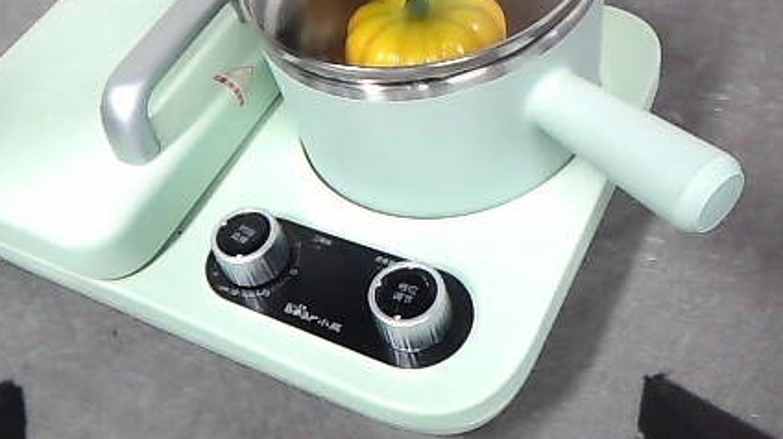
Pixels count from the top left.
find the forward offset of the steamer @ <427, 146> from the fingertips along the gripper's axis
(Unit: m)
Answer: approx. 0.230m
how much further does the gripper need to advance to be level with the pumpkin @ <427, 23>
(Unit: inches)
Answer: approx. 11.8in
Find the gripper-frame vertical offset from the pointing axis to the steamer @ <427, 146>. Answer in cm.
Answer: down: 3.0cm
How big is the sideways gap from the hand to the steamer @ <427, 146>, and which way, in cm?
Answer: right: 4.0cm
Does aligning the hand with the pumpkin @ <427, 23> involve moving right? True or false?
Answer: true
